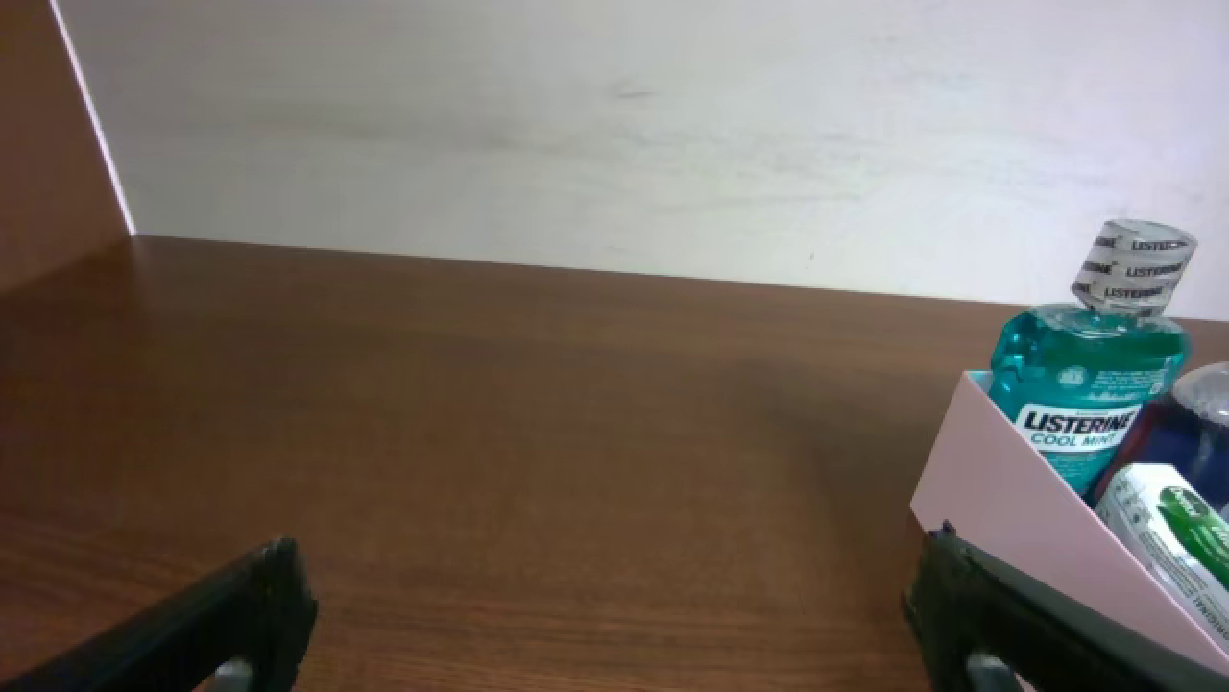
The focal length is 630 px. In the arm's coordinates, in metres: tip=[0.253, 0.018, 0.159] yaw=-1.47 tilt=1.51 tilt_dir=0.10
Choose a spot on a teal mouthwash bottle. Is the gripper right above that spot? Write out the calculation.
Teal mouthwash bottle: pixel (1089, 356)
Spot straight below the gripper: below the image
Offset right in the image ~ 0.205 m
Offset up in the image ~ 0.161 m
Image right, in the arm's axes = (cos(yaw), sin(yaw)) = (cos(-1.47), sin(-1.47)) = (0.101, -0.995)
Image up, in the arm's axes = (-sin(yaw), cos(yaw)) = (0.995, 0.101)
Move = offset right * image right + offset up * image up = 0.205 * (0.101, -0.995) + 0.161 * (0.995, 0.101) = (0.181, -0.188) m
Target = tip + move = (0.253, 0.018) + (0.181, -0.188) = (0.434, -0.170) m
Length of the move = sqrt(0.181**2 + (-0.188)**2) = 0.261 m
Lined up (within 0.02 m)? 0.261 >= 0.02, so no
